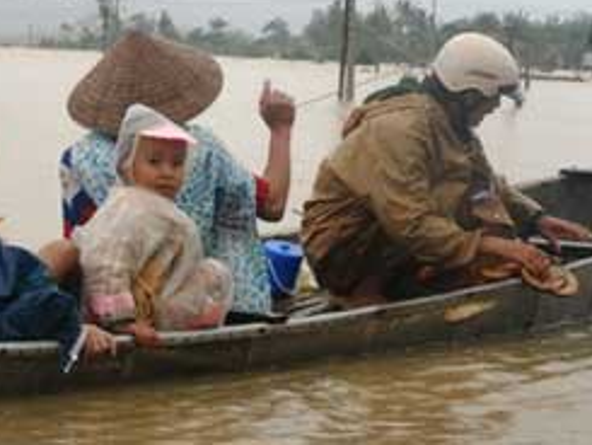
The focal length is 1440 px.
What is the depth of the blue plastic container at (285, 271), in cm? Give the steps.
Edges: (280, 237), (291, 295)
True size ≈ 26.3 cm
Size in the image = sqrt((291 - 280)^2 + (295 - 237)^2) = 59 px
Distance from the camera = focal length * true size / size in the image = 1440 * 26.3 / 59 = 641.9 cm
